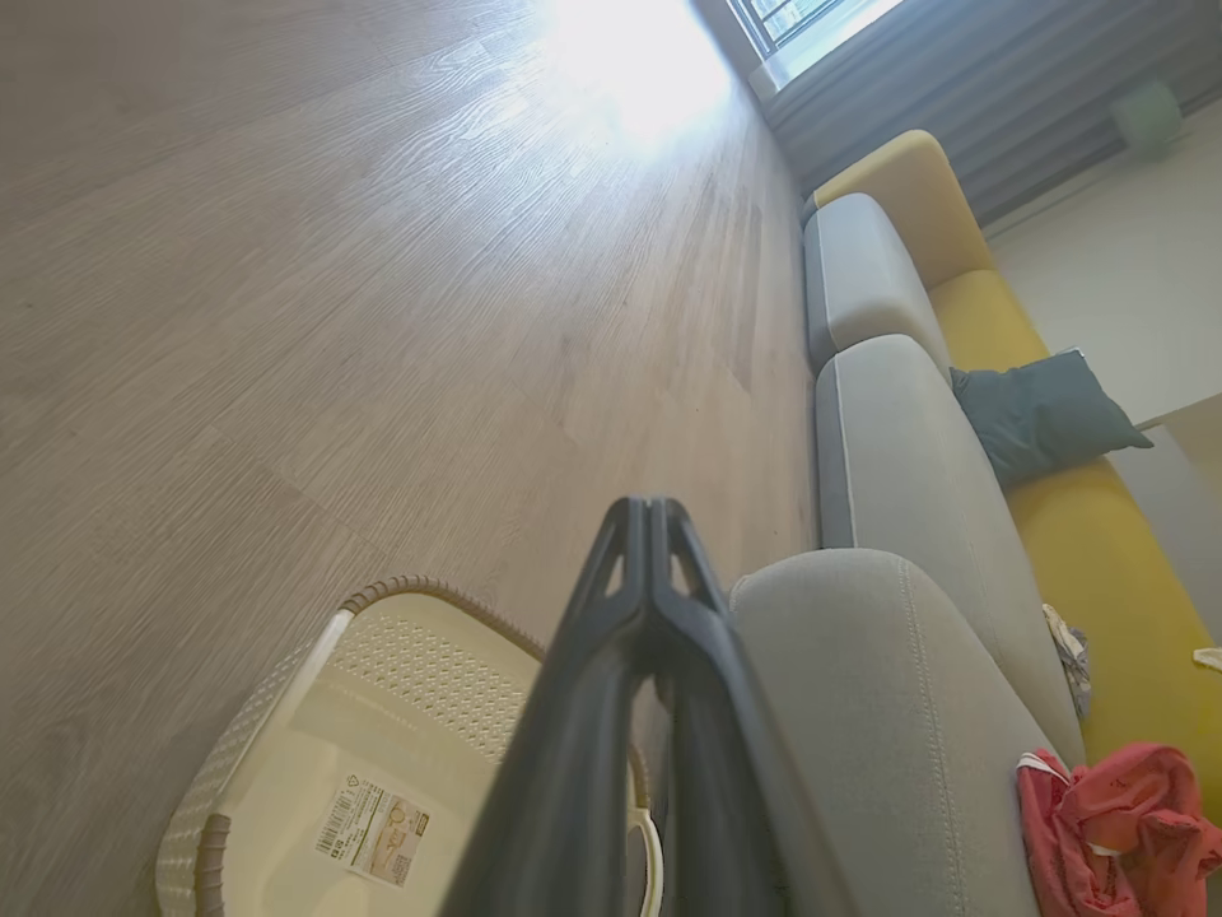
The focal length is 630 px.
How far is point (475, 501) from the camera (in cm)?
67.1
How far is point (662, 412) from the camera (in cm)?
108.7
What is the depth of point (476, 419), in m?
0.72
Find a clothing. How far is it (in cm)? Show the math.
Location: (1113, 828)
Opposite edges: (1025, 840), (1216, 826)
Span in pixels = √((1216 - 1025)² + (840 - 826)²) = 192 px
Real span ≈ 14.9 cm
Distance from the camera = focal length × real span / span in pixels = 630 × 14.9 / 192 = 48.9 cm
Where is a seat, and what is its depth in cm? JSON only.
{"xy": [909, 727], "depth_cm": 56.7}
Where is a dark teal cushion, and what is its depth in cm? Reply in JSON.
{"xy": [1038, 413], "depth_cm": 180.5}
